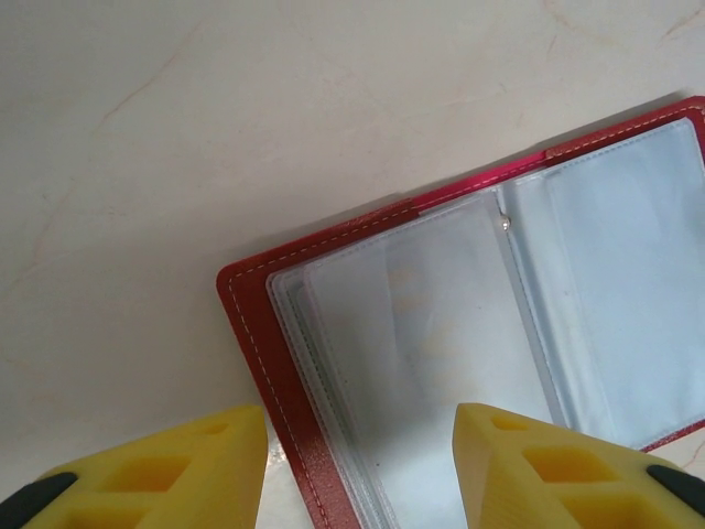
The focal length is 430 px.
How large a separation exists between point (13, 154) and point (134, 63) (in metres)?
0.038

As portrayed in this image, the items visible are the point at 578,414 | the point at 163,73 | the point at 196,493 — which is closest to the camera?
the point at 196,493

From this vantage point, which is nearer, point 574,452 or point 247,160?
point 574,452

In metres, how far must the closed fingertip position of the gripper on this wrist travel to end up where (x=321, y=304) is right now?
0.035

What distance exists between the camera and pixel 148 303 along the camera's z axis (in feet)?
0.378

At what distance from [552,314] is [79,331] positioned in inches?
5.20

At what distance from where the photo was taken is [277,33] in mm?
116

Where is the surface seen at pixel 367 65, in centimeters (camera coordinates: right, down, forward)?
(0.4, -5.5, 12.1)

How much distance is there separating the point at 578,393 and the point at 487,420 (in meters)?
0.070

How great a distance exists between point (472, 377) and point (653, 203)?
7.8cm

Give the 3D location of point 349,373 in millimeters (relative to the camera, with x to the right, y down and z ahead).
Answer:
(-1, 31, 123)

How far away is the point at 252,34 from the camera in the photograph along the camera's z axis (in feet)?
0.376

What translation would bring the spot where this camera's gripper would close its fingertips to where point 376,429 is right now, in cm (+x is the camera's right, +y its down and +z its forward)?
(0.5, 1.3, 3.2)

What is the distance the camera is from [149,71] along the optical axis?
11.1 centimetres

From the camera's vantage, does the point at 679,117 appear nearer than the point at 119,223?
No

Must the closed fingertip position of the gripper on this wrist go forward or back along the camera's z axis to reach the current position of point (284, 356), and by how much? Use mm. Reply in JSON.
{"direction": "forward", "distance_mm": 26}

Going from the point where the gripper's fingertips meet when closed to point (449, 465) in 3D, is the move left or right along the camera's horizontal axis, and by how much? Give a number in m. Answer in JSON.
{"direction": "right", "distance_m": 0.027}

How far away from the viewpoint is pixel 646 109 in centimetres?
13.7

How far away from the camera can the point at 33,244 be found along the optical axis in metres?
0.109

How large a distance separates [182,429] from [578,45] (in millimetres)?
149

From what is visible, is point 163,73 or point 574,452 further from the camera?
point 163,73

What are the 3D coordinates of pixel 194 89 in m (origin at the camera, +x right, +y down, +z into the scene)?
(-0.042, -0.046, 0.113)

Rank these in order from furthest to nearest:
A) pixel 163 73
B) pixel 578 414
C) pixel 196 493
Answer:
pixel 578 414 > pixel 163 73 > pixel 196 493

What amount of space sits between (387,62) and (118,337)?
0.105m

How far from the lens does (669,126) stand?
132 millimetres

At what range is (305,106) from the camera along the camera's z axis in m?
0.118

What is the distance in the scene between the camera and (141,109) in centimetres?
11.1
